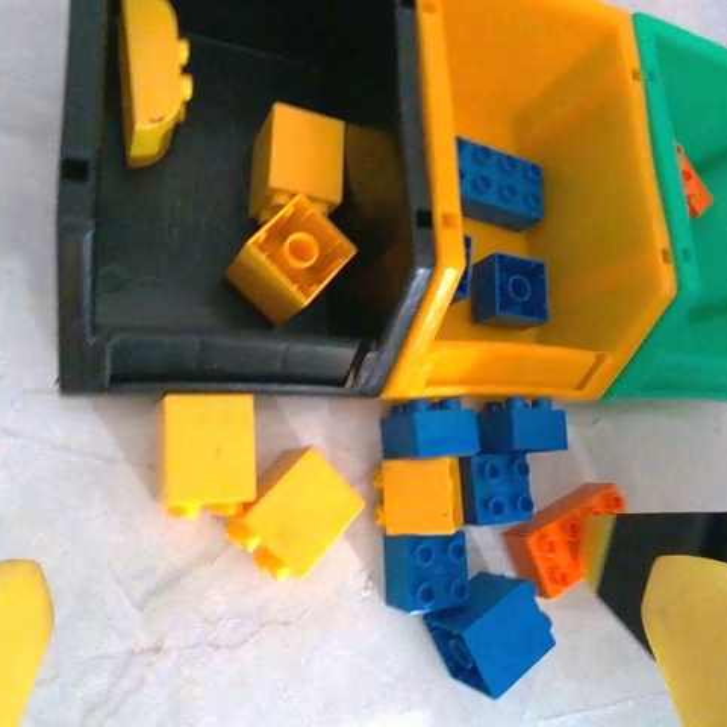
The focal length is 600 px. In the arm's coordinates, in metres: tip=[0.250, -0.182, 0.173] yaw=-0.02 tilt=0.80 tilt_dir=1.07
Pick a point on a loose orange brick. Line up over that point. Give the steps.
Loose orange brick: pixel (562, 536)
Spot straight below the gripper: (171, 544)
Error right in the image ≈ 0.175 m
Error up in the image ≈ -0.001 m
Image right, in the arm's axes = (cos(yaw), sin(yaw)) = (cos(-0.02), sin(-0.02)) = (1.000, -0.020)
Image up, in the arm's axes = (-sin(yaw), cos(yaw)) = (0.020, 1.000)
Move = error right × image right + error up × image up = 0.175 × (1.000, -0.020) + (-0.001) × (0.020, 1.000) = (0.175, -0.004) m
New position = tip + move = (0.250, -0.182) + (0.175, -0.004) = (0.425, -0.186) m
Length of the move = √(0.175² + (-0.004)²) = 0.175 m
Lined up before moving (within 0.02 m)? 0.175 ≥ 0.02, so no
